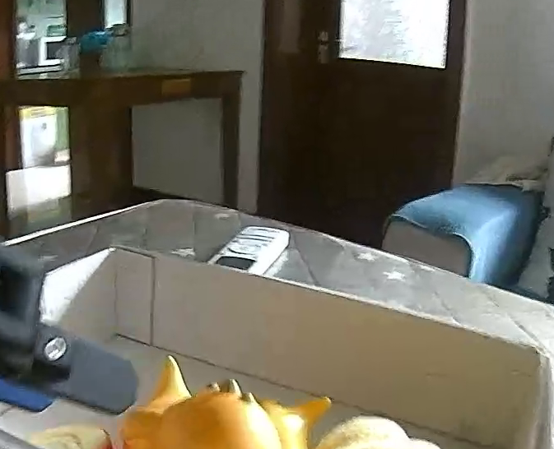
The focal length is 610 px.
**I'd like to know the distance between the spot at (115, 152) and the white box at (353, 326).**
A string stretched from the spot at (115, 152) to the white box at (353, 326) would measure 2.78 meters.

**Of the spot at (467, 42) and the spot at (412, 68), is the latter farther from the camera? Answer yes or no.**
yes

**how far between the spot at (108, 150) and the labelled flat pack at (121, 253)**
I'd need a view that shows the labelled flat pack, and this one doesn't.

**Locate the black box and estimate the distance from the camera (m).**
I can't find the black box in this picture.

